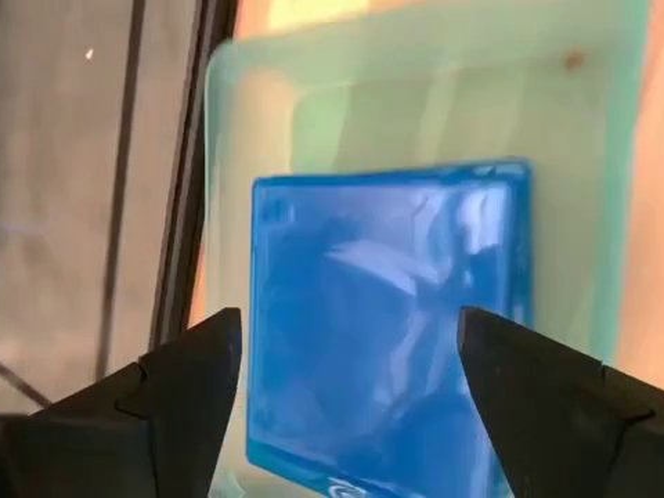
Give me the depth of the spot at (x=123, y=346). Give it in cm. About 171.8 cm.
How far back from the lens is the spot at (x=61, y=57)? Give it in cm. About 185.6 cm.
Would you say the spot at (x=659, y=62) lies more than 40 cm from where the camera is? No.
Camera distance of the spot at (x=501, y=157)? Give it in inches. About 9.1 in.
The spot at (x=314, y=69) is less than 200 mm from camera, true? No.
